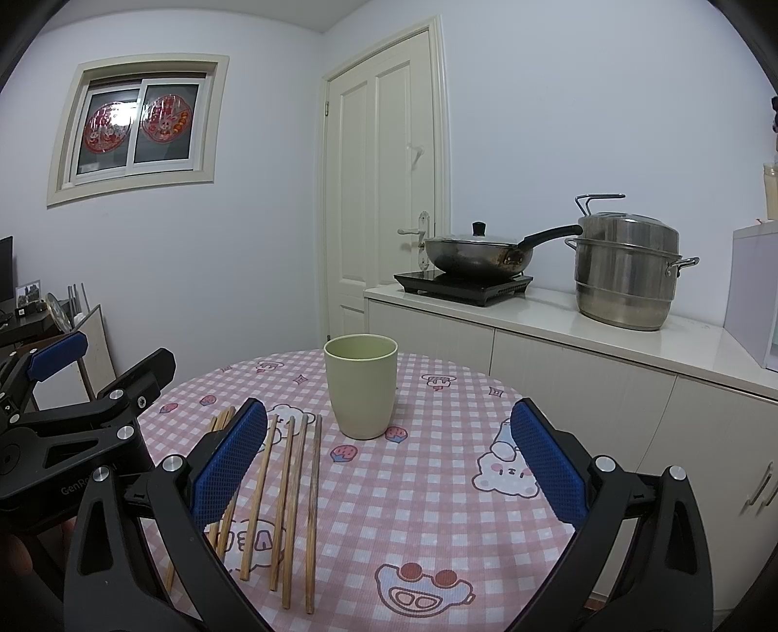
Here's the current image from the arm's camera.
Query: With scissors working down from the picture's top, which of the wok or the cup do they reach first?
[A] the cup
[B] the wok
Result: [B]
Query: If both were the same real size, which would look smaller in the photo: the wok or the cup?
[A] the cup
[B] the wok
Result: [B]
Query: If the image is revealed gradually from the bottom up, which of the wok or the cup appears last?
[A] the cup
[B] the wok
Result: [B]
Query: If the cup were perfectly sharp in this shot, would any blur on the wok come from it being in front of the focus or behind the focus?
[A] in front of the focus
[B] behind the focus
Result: [B]
